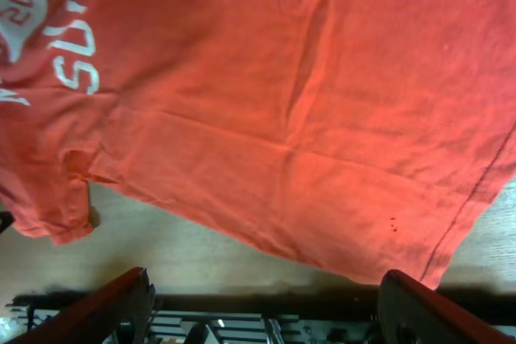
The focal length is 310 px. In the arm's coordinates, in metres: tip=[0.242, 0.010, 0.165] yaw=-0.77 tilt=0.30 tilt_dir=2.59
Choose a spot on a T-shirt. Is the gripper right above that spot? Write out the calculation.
T-shirt: at (323, 124)
Spot straight below the gripper: (331, 114)
Error right in the picture ≈ -0.005 m
Error up in the picture ≈ -0.009 m
Picture right, in the arm's axes = (cos(yaw), sin(yaw)) = (cos(-0.77), sin(-0.77)) = (0.718, -0.696)
Picture up, in the arm's axes = (-sin(yaw), cos(yaw)) = (0.696, 0.718)
Move = error right · picture right + error up · picture up = -0.005 · (0.718, -0.696) + (-0.009) · (0.696, 0.718) = (-0.010, -0.003) m
Target = tip + move = (0.242, 0.010) + (-0.010, -0.003) = (0.232, 0.007) m
Distance to move = √((-0.010)² + (-0.003)²) = 0.010 m
Lined up (within 0.02 m)? 0.010 < 0.02, so yes
